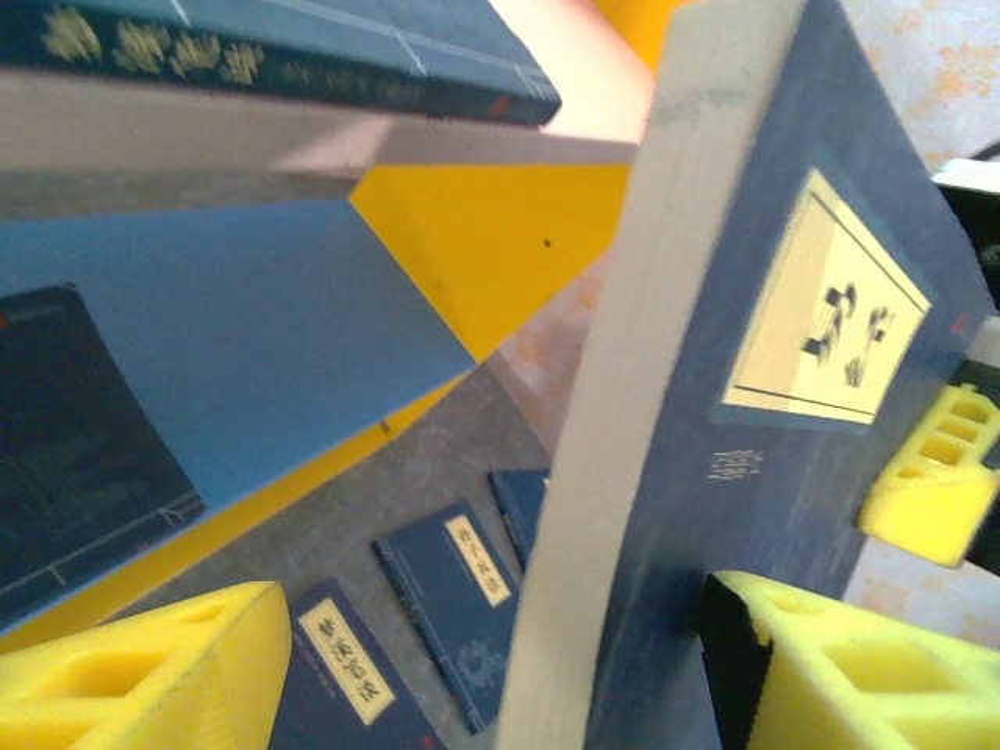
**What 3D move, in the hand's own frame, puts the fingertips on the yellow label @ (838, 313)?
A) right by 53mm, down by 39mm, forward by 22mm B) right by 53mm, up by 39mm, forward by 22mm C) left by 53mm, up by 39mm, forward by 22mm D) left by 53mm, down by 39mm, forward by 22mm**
B

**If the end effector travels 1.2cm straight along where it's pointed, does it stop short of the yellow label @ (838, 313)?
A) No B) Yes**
B

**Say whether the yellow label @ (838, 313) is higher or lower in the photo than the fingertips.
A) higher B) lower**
A

